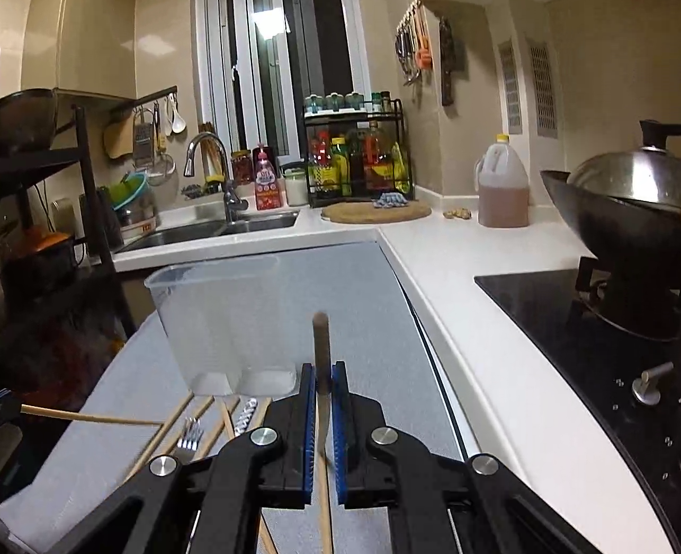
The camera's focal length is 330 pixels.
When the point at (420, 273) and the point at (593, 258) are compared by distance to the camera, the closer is the point at (593, 258).
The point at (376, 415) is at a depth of nine centimetres.
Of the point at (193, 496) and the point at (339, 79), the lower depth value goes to the point at (193, 496).
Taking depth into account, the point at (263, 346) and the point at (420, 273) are thirty centimetres apart.
